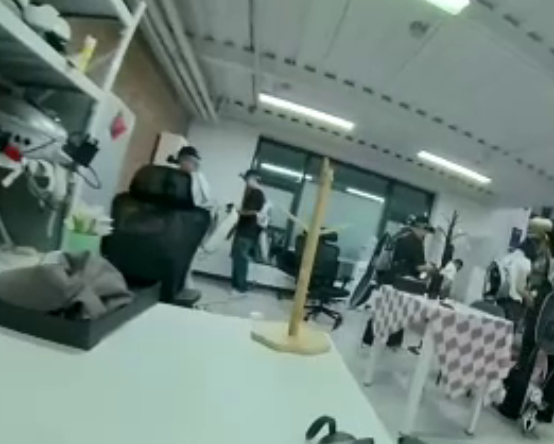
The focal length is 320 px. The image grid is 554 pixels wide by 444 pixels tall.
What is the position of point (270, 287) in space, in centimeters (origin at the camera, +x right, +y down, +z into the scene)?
(-12.3, 102.8, 509.7)

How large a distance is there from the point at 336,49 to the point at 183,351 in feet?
11.039

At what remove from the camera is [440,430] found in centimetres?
148.5

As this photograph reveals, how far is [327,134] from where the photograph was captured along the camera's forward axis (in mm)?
5064

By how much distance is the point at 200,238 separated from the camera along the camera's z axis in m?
1.674

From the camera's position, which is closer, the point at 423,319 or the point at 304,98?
the point at 423,319

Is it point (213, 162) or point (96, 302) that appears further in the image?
point (213, 162)

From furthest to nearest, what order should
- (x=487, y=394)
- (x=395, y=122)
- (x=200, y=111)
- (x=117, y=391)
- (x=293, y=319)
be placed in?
(x=200, y=111) → (x=395, y=122) → (x=487, y=394) → (x=293, y=319) → (x=117, y=391)

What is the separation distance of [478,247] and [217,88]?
15.504 feet

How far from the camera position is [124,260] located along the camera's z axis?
157.6 cm

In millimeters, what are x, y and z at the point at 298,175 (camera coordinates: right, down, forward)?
(311, -722, 5054)

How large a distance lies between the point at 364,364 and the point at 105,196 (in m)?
2.309

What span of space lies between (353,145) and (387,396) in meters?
3.984

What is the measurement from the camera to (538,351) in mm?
1606

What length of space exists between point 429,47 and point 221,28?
6.886 ft

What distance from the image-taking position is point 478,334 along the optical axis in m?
1.433

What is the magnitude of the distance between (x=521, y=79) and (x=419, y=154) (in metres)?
2.048

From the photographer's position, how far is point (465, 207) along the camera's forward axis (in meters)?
4.723

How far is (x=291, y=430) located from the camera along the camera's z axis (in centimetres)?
29.2

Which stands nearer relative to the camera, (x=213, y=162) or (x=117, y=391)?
(x=117, y=391)

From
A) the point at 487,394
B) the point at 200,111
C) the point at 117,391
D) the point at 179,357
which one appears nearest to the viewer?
the point at 117,391

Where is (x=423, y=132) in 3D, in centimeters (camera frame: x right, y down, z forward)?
(181.1, -121.7, 385.0)

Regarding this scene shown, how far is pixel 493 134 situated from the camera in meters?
3.368
